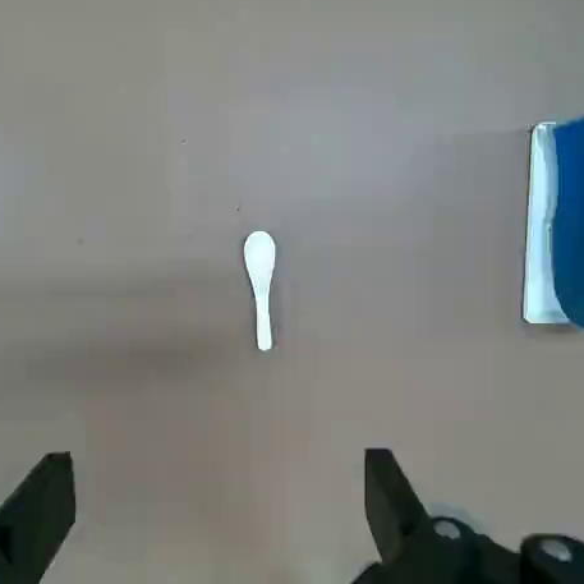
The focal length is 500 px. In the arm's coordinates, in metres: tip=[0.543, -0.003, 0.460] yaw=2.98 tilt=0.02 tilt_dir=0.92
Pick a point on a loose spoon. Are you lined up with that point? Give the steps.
Loose spoon: pixel (261, 289)
Going straight down, the gripper lands at: (248, 275)
Gap right in the image ≈ 0.015 m
Gap up in the image ≈ -0.016 m
Image right, in the arm's axes = (cos(yaw), sin(yaw)) = (cos(2.98), sin(2.98)) = (-0.987, 0.161)
Image up, in the arm's axes = (-sin(yaw), cos(yaw)) = (-0.161, -0.987)
Move = gap right × image right + gap up × image up = 0.015 × (-0.987, 0.161) + (-0.016) × (-0.161, -0.987) = (-0.012, 0.018) m
Target = tip + move = (0.543, -0.003) + (-0.012, 0.018) = (0.531, 0.015) m
Distance to move = √((-0.012)² + 0.018²) = 0.022 m
Lined up (within 0.02 m)? 0.022 ≥ 0.02, so no
